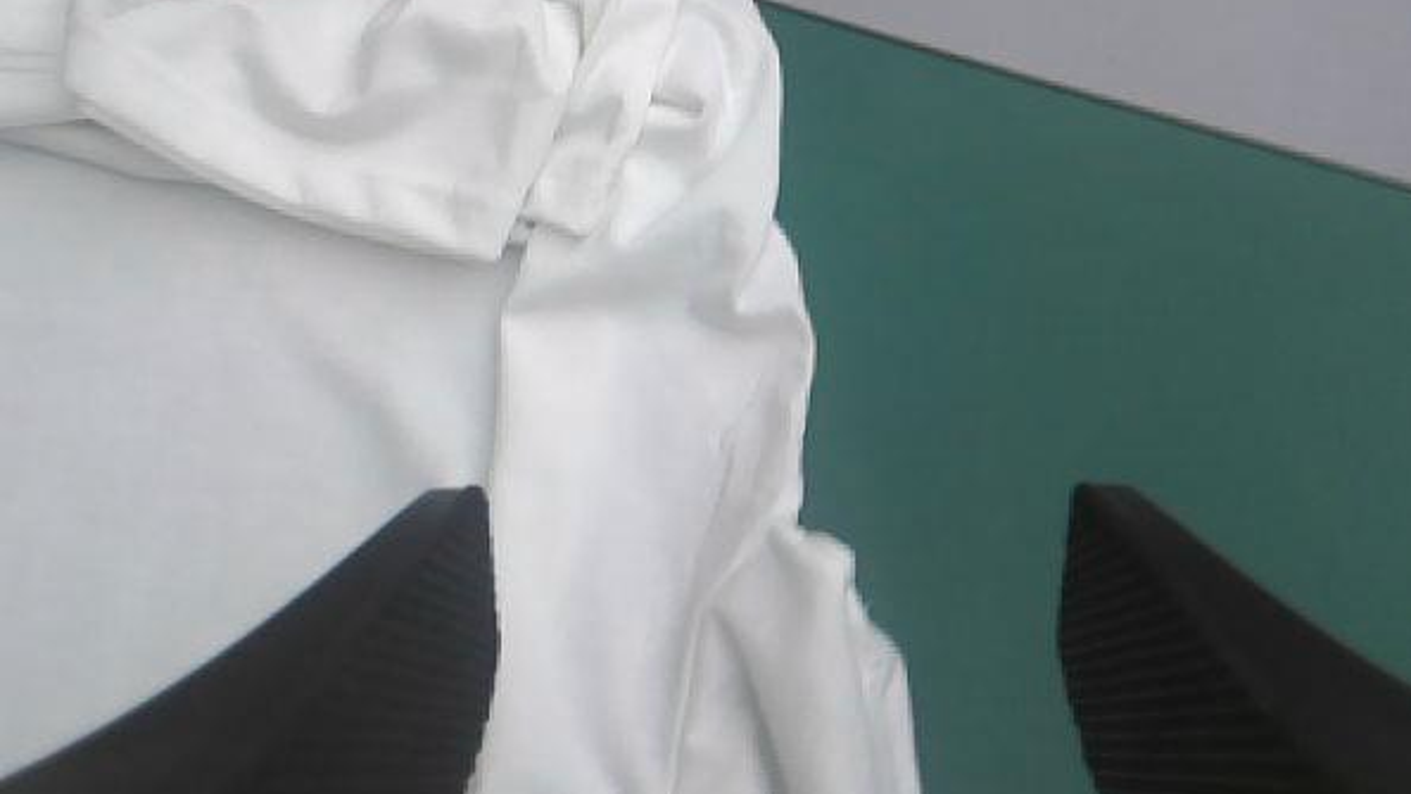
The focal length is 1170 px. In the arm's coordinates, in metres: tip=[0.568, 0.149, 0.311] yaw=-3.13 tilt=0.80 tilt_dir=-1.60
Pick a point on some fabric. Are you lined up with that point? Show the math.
Fabric: pixel (371, 243)
Where the gripper would land if lowered vertically: (721, 715)
Error right in the image ≈ -0.110 m
Error up in the image ≈ 0.129 m
Image right, in the arm's axes = (cos(yaw), sin(yaw)) = (cos(-3.13), sin(-3.13)) = (-1.000, -0.012)
Image up, in the arm's axes = (-sin(yaw), cos(yaw)) = (0.012, -1.000)
Move = error right * image right + error up * image up = -0.110 * (-1.000, -0.012) + 0.129 * (0.012, -1.000) = (0.112, -0.128) m
Target = tip + move = (0.568, 0.149) + (0.112, -0.128) = (0.680, 0.021) m
Distance to move = sqrt(0.112^2 + (-0.128)^2) = 0.170 m
Lined up (within 0.02 m)? 0.170 >= 0.02, so no
